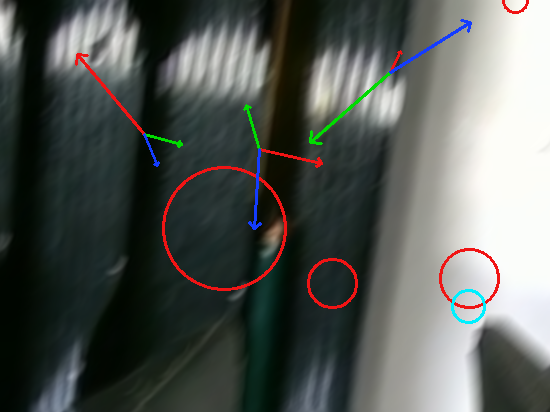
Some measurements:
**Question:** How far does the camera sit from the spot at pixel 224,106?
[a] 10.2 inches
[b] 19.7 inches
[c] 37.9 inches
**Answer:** [a] 10.2 inches

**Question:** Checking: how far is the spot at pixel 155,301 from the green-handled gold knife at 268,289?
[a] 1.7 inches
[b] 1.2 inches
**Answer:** [a] 1.7 inches

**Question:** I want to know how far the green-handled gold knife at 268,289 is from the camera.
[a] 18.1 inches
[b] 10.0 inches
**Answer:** [b] 10.0 inches

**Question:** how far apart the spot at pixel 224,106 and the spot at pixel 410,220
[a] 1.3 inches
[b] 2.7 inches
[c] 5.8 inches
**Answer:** [b] 2.7 inches

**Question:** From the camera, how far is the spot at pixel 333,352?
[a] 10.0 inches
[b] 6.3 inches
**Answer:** [a] 10.0 inches

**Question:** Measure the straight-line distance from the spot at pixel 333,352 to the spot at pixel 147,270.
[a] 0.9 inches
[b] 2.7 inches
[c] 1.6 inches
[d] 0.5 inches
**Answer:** [b] 2.7 inches

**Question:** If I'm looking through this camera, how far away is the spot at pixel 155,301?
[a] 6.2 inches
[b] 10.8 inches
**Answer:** [b] 10.8 inches

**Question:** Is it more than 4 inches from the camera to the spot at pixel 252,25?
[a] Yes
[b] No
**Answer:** [a] Yes

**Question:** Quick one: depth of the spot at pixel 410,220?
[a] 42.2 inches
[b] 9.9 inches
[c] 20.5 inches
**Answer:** [b] 9.9 inches

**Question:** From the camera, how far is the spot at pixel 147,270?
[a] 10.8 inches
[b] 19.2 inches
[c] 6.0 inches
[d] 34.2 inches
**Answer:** [a] 10.8 inches

